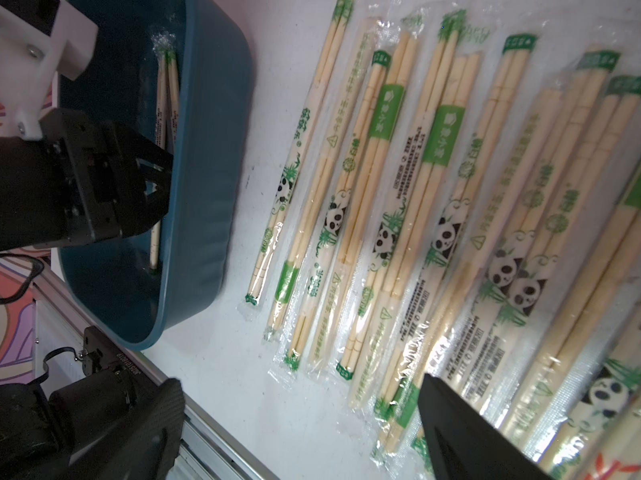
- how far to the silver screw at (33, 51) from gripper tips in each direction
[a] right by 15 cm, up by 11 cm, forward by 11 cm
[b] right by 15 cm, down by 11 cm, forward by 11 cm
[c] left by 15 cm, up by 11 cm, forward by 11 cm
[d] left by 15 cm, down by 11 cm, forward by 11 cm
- [c] left by 15 cm, up by 11 cm, forward by 11 cm
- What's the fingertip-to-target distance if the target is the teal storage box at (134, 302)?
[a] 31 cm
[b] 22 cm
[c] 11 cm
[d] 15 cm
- [b] 22 cm
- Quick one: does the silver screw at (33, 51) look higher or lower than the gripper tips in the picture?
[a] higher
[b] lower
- [a] higher
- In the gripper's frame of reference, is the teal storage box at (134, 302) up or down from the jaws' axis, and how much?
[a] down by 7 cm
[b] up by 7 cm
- [a] down by 7 cm
